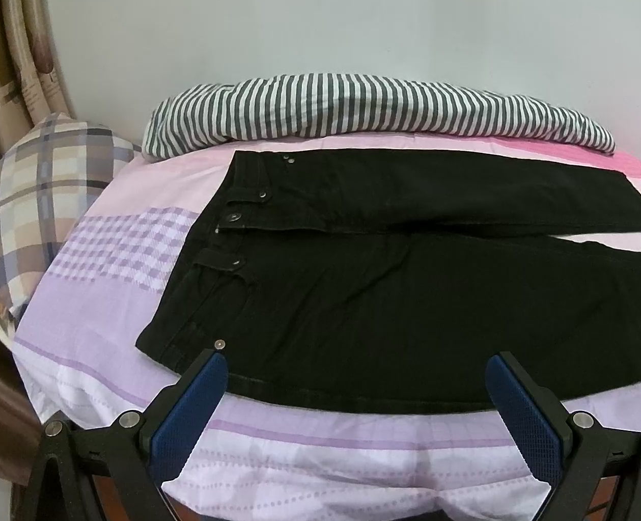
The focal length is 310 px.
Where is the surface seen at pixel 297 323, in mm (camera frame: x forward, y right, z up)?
(271, -21, -55)

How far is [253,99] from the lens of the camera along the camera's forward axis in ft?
1.56

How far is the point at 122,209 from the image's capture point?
0.45 m

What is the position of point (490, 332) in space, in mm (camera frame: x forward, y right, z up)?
(244, 149, -65)

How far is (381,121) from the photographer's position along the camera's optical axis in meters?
0.49

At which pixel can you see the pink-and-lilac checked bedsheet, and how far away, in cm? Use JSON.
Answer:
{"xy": [115, 243], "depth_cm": 38.8}

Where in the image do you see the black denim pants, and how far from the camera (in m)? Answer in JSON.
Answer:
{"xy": [406, 304], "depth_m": 0.275}

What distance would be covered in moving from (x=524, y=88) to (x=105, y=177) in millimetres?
931

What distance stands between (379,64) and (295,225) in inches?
17.83

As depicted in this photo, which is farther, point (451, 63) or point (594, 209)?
point (451, 63)

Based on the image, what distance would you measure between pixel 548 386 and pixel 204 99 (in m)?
0.64

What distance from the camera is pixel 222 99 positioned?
18.89 inches

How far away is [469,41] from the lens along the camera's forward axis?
1.573 feet

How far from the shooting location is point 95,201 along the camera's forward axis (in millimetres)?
481

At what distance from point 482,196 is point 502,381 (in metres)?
0.33

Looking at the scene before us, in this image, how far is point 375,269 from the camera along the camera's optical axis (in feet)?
1.00

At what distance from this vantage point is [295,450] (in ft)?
0.62

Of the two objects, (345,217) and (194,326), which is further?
(345,217)

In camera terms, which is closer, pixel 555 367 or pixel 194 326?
pixel 555 367
